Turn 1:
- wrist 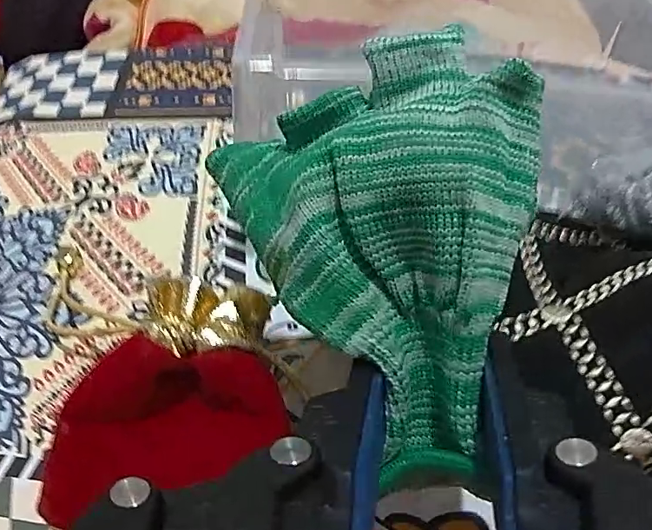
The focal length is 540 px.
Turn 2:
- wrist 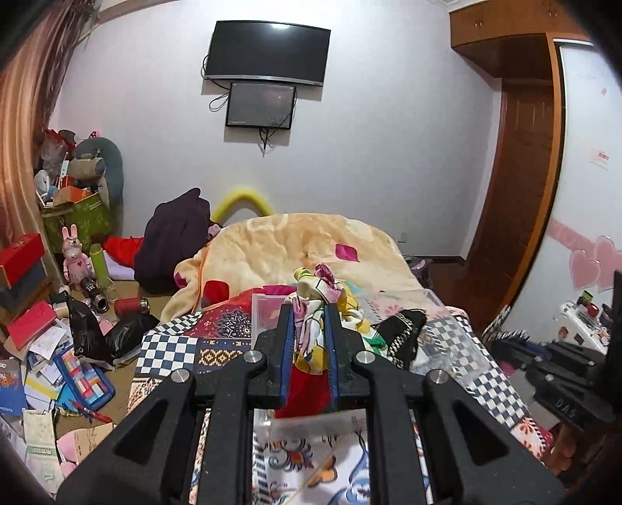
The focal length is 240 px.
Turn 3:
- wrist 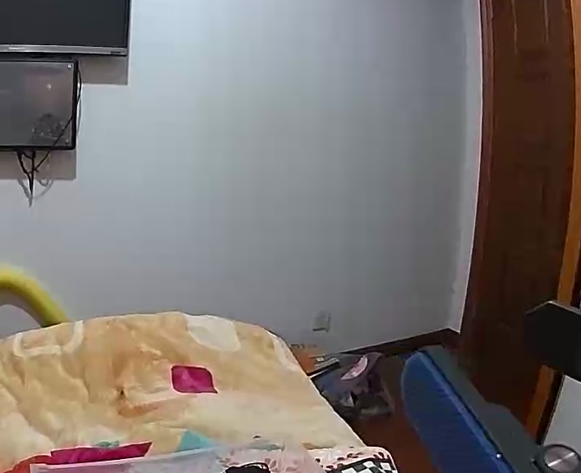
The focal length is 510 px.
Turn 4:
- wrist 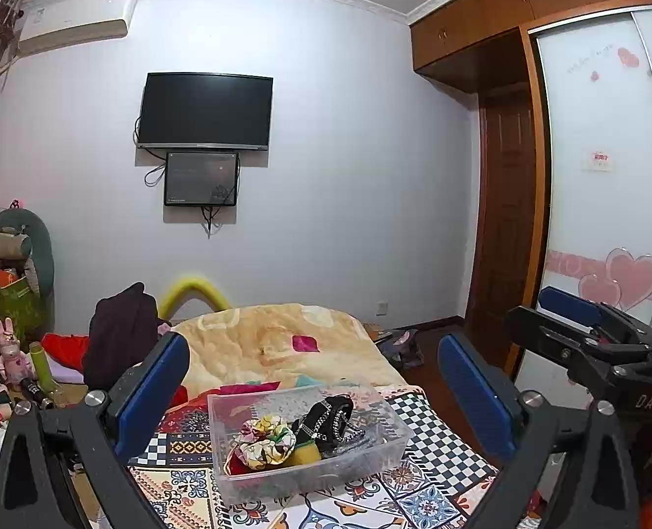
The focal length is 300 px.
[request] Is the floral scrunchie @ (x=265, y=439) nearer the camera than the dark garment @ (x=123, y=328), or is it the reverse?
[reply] floral scrunchie
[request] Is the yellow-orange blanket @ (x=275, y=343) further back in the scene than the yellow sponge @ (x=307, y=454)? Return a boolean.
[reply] true
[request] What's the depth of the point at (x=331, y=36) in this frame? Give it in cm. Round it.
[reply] 160
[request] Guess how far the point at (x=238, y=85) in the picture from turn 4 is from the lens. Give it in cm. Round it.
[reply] 140
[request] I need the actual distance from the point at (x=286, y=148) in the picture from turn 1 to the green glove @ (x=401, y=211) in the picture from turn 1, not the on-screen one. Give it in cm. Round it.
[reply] 4
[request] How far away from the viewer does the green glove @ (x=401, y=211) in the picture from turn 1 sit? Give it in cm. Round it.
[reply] 10
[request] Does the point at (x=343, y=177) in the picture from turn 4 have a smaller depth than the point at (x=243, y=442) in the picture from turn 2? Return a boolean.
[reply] false
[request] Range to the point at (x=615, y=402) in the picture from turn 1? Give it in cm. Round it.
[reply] 13
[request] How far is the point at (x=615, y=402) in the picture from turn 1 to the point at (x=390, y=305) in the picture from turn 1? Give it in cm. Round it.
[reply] 7
